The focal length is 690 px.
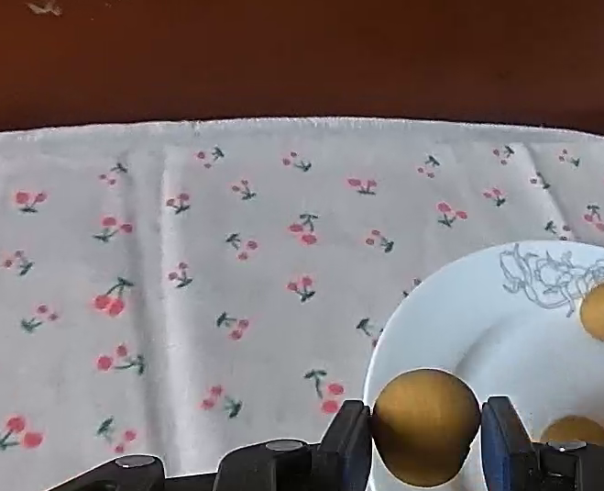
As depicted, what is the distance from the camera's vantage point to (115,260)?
0.27m

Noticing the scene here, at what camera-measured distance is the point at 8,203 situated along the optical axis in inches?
11.22

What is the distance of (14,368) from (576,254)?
0.24m

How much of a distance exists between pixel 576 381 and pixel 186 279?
0.16 metres

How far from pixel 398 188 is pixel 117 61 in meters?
0.15

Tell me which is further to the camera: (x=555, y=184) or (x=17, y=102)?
(x=555, y=184)

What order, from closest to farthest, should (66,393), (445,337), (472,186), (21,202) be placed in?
(66,393) < (445,337) < (21,202) < (472,186)

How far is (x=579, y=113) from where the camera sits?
1.218 feet

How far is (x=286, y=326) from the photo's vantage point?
26.1 cm

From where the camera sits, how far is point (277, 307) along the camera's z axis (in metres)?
0.27

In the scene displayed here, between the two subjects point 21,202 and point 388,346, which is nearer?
point 388,346

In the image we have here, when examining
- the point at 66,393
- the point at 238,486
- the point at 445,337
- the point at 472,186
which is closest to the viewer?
the point at 238,486

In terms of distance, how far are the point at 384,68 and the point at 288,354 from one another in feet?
0.51

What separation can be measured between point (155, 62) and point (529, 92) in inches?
7.84

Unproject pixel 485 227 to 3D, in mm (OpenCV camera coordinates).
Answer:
(87, -9, 317)

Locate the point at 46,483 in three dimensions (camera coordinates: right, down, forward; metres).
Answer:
(-0.087, 0.076, 0.205)

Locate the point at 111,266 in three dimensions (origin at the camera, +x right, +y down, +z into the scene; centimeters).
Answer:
(-7.8, 0.8, 27.1)

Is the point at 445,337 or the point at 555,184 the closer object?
the point at 445,337

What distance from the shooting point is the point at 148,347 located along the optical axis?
24.7 cm

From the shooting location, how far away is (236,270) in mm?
277

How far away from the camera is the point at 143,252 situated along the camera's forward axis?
27.8 centimetres

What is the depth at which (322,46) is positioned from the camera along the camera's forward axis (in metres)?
0.32
